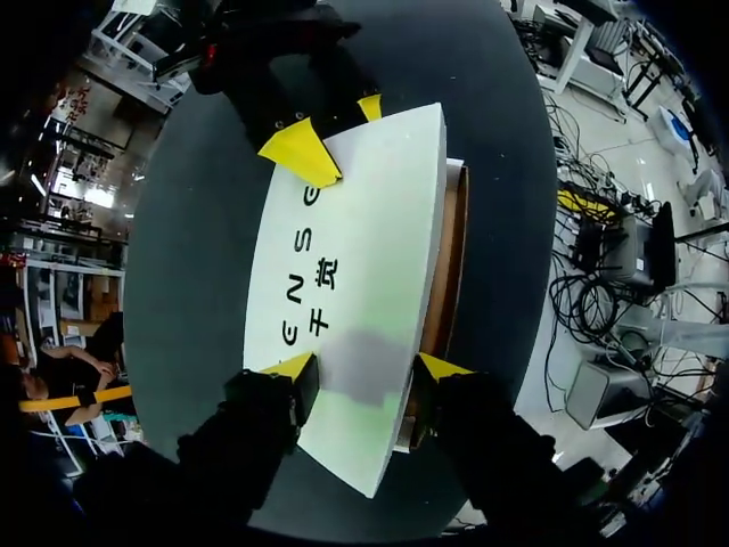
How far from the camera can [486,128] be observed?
0.167m

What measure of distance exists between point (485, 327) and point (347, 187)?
0.451 ft

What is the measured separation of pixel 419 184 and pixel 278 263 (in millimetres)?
98

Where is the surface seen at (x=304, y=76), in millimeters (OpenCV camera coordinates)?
(-77, -237, 223)

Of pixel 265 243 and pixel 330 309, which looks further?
pixel 265 243

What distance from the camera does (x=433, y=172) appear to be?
0.286 feet

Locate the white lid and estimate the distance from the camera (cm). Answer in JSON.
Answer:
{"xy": [354, 275], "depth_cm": 10.4}

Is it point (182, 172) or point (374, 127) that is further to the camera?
point (182, 172)

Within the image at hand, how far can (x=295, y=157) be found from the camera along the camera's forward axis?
98 mm

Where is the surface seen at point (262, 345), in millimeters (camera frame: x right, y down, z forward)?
(-71, 54, 148)

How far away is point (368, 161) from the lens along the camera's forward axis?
0.106 meters

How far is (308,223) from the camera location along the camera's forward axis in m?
0.129

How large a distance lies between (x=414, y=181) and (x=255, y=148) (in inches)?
2.84

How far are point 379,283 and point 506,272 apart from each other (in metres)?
0.117

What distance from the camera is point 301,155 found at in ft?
0.319

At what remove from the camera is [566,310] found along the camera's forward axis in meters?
0.649

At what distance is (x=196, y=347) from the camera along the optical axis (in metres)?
0.234

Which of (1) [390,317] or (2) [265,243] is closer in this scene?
(1) [390,317]
